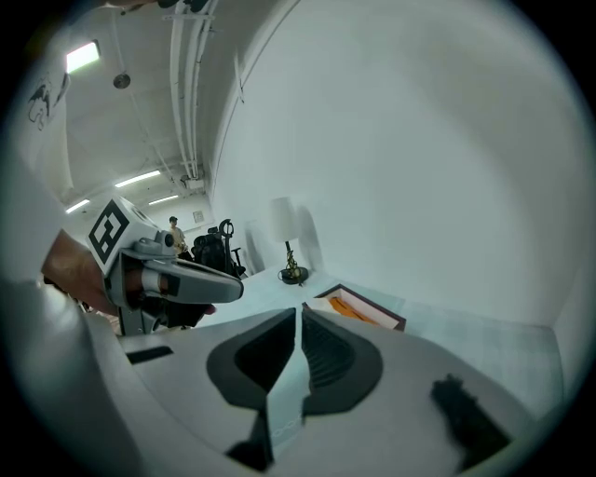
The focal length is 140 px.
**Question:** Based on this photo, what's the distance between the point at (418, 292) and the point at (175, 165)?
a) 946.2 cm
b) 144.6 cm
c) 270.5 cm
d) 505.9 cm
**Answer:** d) 505.9 cm

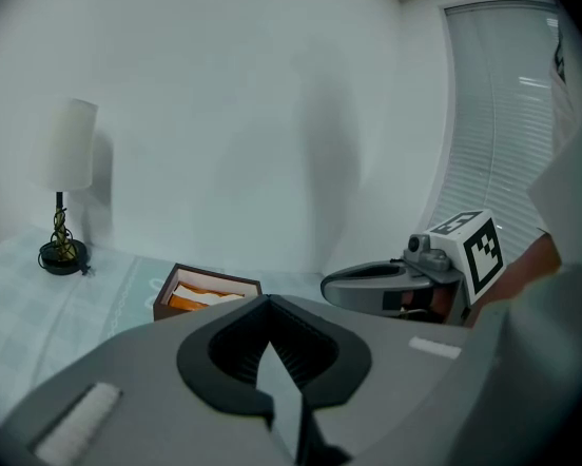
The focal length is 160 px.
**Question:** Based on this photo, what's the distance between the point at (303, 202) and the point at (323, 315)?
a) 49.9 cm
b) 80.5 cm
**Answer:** a) 49.9 cm

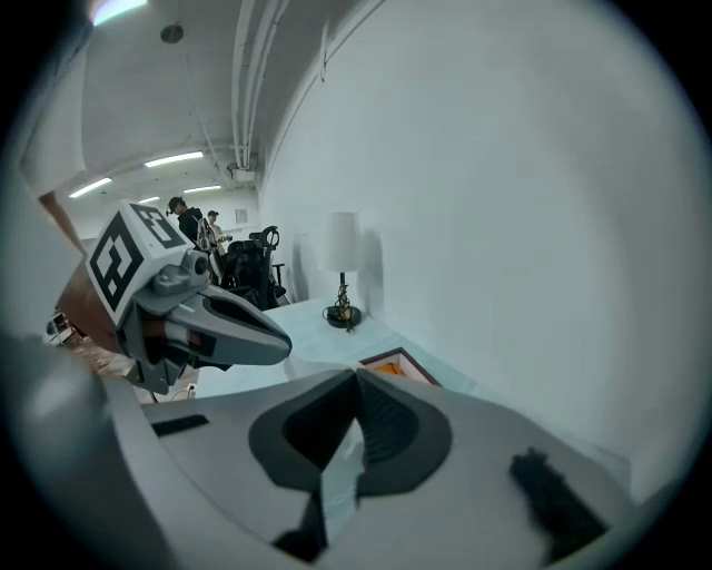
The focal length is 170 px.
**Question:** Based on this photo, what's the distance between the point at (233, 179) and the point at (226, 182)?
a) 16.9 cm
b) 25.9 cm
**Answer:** b) 25.9 cm

